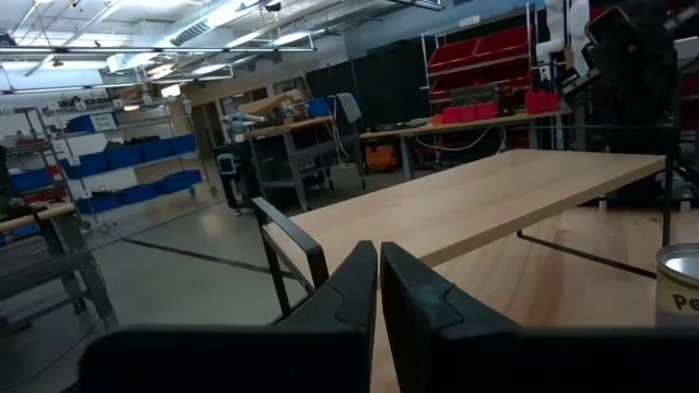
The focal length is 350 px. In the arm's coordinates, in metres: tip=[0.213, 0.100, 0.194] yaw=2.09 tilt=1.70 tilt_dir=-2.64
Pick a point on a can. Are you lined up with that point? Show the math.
Can: at (678, 255)
Going straight down, the gripper lands: below the image
Offset right in the image ≈ 0.235 m
Offset up in the image ≈ 0.157 m
Image right, in the arm's axes = (cos(yaw), sin(yaw)) = (cos(2.09), sin(2.09)) = (-0.496, 0.868)
Image up, in the arm's axes = (-sin(yaw), cos(yaw)) = (-0.868, -0.496)
Move = offset right · image right + offset up · image up = 0.235 · (-0.496, 0.868) + 0.157 · (-0.868, -0.496) = (-0.253, 0.126) m
Target = tip + move = (0.213, 0.100) + (-0.253, 0.126) = (-0.040, 0.226) m
Distance to move = √((-0.253)² + 0.126²) = 0.283 m
Lined up (within 0.02 m)? 0.283 ≥ 0.02, so no
